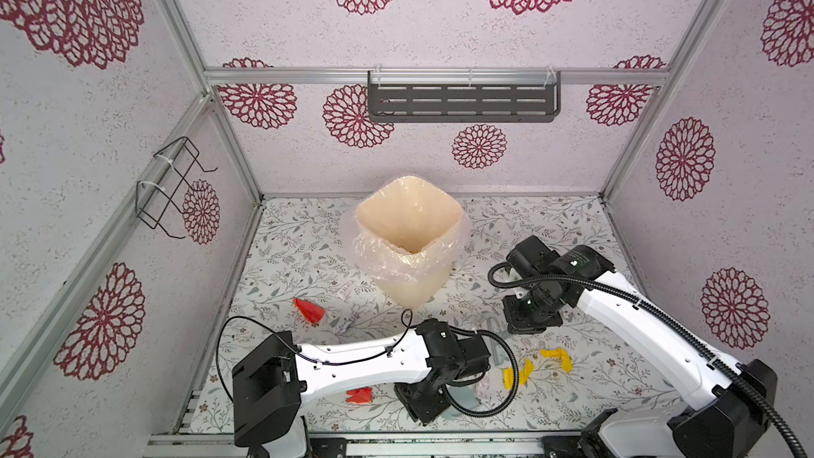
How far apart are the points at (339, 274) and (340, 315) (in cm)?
12.6
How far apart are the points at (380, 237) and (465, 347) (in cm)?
29.2
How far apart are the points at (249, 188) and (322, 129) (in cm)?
34.4
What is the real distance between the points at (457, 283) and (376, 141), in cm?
48.5
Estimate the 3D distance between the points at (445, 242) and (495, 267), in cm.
13.0
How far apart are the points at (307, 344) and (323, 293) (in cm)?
56.0
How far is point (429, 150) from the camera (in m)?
1.153
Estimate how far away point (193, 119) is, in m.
0.885
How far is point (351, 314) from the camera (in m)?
0.962
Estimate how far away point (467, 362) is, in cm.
58.7
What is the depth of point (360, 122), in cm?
107.0
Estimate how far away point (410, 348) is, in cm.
51.1
